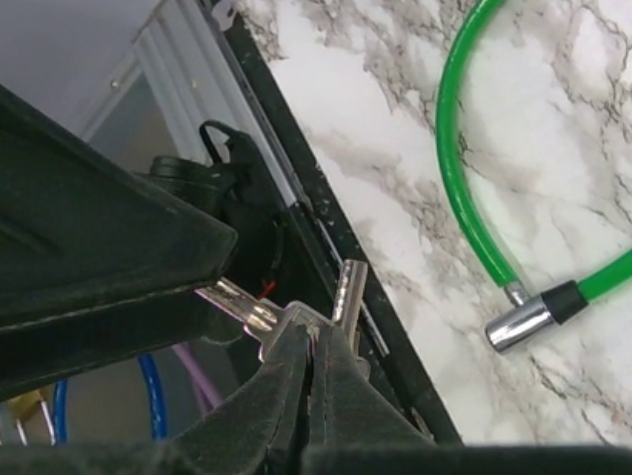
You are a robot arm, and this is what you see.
Straight-line distance, the spot at pixel (37, 222) to the spot at pixel (79, 217) in centimeters? Answer: 0.8 centimetres.
Work out which of the spot at pixel (497, 11) and the spot at pixel (615, 342) is closer to the camera. Answer: The spot at pixel (615, 342).
Where along the depth axis is the spot at pixel (299, 131), counting from the camera in centimeters? Answer: 49.2 centimetres.
Estimate the distance from the camera to the spot at pixel (292, 202). (Unit: centimeters) Answer: 48.4 centimetres.
From where this photo was taken, how far away is the spot at pixel (6, 288) in centimeters? Answer: 12.0 centimetres.
The spot at pixel (6, 288) is how far from the spot at pixel (497, 11) in centimeters? Answer: 36.0 centimetres.
what's the real distance the spot at pixel (292, 202) to the spot at pixel (299, 131)
(Unit: centimeters) Answer: 5.8 centimetres.
depth of the spot at pixel (79, 217)
(Unit: centimeters) Answer: 13.0 centimetres.
